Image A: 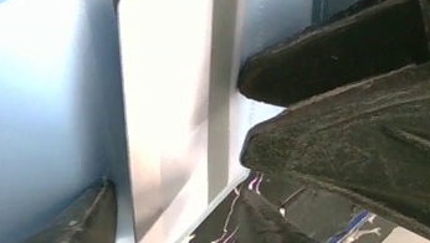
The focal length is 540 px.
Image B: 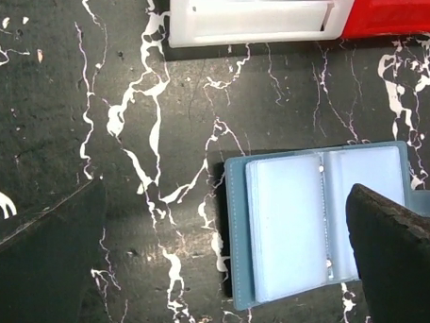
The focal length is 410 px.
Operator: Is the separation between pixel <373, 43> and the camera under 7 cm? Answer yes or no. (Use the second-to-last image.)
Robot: no
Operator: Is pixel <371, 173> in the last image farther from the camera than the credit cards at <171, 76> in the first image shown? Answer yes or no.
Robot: yes
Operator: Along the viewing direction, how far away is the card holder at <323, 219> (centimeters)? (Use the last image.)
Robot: approx. 29.7 cm
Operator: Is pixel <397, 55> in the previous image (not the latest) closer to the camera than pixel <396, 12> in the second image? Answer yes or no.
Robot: yes
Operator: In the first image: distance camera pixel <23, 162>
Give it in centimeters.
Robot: approx. 12.1 cm
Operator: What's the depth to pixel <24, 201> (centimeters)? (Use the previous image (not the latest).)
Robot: approx. 12.7 cm
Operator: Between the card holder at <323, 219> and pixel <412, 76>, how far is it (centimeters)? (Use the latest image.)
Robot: approx. 14.4 cm
